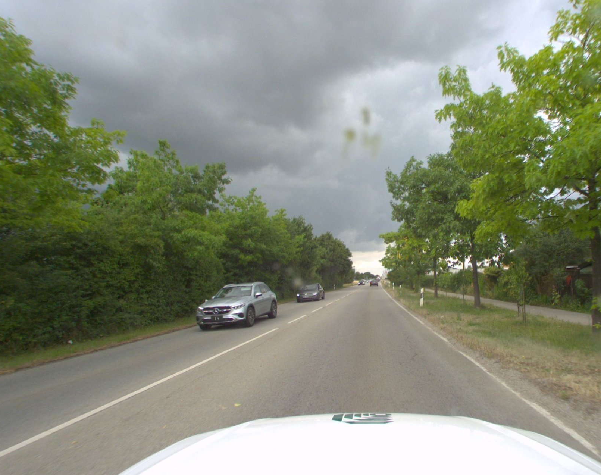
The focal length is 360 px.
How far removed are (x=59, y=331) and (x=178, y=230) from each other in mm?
6898

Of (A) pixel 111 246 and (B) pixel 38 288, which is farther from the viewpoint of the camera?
(A) pixel 111 246

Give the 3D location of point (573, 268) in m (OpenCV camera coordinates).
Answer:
(13.45, 1.45, 15.84)

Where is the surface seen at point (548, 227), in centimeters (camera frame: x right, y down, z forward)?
(633, -27, 844)

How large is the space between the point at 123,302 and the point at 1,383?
7786 millimetres

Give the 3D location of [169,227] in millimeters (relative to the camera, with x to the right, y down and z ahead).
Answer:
(-5415, -364, 16742)

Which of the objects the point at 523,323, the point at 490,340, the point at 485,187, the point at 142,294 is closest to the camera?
the point at 485,187

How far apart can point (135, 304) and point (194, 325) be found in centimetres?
266

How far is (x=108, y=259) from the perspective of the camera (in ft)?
45.7

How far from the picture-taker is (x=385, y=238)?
79.5 feet

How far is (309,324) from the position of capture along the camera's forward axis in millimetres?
11928

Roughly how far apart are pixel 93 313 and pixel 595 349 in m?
14.8

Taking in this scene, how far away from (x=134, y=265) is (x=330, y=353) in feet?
35.4

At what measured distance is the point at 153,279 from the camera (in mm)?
16430

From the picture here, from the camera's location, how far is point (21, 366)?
330 inches

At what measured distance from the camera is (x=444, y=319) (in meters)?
10.8

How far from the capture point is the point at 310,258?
4349 cm

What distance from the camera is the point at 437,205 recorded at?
15572mm

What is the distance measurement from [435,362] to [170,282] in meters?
14.2

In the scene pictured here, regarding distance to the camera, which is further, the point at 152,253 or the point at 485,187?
the point at 152,253

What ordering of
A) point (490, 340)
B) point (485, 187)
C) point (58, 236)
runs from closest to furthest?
point (485, 187) < point (490, 340) < point (58, 236)

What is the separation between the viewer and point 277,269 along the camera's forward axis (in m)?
30.1

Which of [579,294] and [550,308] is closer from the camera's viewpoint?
[579,294]
